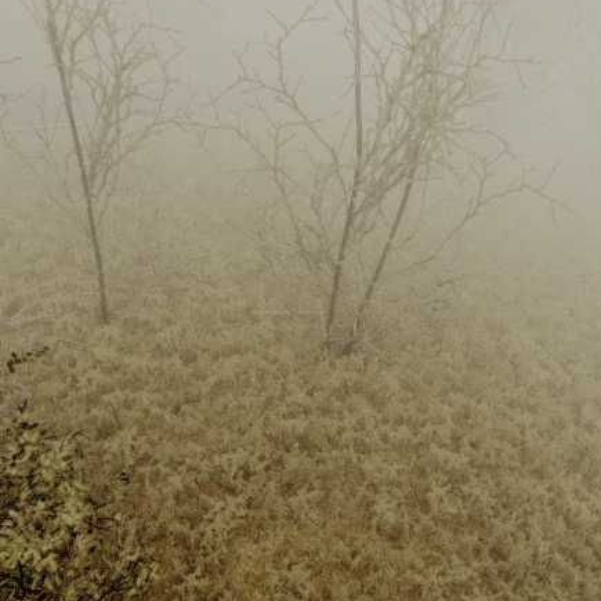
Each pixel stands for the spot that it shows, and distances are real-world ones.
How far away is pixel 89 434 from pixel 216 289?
13.9 ft

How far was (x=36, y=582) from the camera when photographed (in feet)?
13.1

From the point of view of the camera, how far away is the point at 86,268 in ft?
39.2

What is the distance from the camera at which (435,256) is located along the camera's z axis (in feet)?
28.0

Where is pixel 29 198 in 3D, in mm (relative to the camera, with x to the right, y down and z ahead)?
(-8200, -3183, 13807)

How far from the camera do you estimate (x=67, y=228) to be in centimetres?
1245

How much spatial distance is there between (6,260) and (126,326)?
4052 millimetres

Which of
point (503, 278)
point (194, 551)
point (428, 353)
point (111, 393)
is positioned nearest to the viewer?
point (194, 551)

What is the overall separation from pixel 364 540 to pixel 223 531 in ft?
6.91

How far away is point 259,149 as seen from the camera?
7.43 meters

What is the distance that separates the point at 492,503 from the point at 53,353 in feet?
28.9

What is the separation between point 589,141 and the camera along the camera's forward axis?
1279 inches

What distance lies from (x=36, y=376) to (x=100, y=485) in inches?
119

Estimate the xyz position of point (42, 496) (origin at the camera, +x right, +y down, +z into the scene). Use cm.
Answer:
(-221, 166, 420)

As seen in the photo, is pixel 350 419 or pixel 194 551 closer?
pixel 194 551

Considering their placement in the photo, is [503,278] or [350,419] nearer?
[350,419]

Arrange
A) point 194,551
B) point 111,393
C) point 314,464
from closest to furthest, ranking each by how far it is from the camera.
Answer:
point 194,551, point 314,464, point 111,393

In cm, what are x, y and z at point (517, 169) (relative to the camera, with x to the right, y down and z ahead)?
(1269, -769, 2430)

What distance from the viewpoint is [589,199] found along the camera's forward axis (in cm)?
2048

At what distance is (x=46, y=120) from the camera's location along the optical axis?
19805mm

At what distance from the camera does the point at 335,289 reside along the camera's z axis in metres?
9.00

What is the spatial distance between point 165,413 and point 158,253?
18.1 ft

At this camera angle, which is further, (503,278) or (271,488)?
(503,278)
